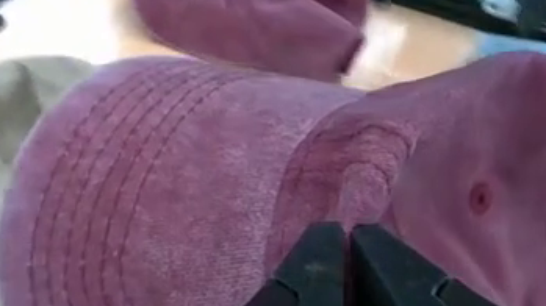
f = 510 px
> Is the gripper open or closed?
The gripper looks closed or very nearly closed, with its dark fingers close together.
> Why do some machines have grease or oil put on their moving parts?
It reduces friction, so the parts move smoothly and wear out more slowly.
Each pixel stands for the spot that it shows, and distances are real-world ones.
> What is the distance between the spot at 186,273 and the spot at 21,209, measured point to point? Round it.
It's about 2 in.
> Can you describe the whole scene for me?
A dusty purple-pink cap with rows of stitching on its brim fills most of the view, and dark gripper fingers reach in at the bottom. Behind it are another piece of similarly coloured fabric, something greyish at the left, and a blurry, light tan surface.
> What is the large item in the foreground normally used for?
Wearing on the head to shade the face
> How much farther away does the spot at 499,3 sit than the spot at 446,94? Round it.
Just about 14 in.
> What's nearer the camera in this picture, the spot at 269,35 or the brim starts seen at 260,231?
That would be the brim starts seen at 260,231.
